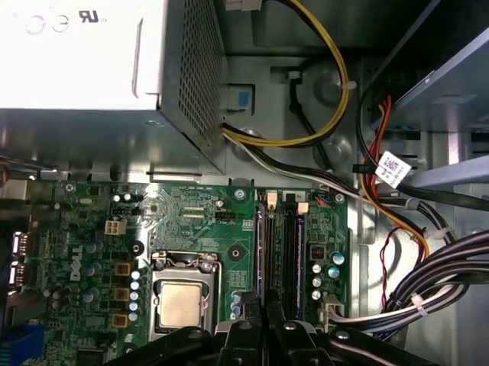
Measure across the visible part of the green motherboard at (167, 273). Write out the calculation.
Real span ~ 23.7 cm
Edges: (29, 273), (348, 273)
Span in the image = 348 - 29 = 319 px
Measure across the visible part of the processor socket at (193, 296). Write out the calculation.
Real span ~ 5.0 cm
Edges: (151, 295), (220, 297)
Span in the image = sqrt((220 - 151)**2 + (297 - 295)**2) = 69 px
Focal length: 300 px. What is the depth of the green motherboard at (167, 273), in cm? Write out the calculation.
Depth = focal length * real span / span in the image = 300 * 23.7 / 319 = 22.3 cm
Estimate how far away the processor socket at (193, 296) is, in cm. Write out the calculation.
Depth = focal length * real span / span in the image = 300 * 5.0 / 69 = 21.7 cm
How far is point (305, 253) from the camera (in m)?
0.211
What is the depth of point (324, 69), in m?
0.239
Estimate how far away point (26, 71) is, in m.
0.091
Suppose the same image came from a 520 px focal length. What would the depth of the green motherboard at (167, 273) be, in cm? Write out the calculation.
Depth = focal length * real span / span in the image = 520 * 23.7 / 319 = 38.6 cm
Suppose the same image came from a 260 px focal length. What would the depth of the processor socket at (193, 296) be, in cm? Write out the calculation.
Depth = focal length * real span / span in the image = 260 * 5.0 / 69 = 18.8 cm
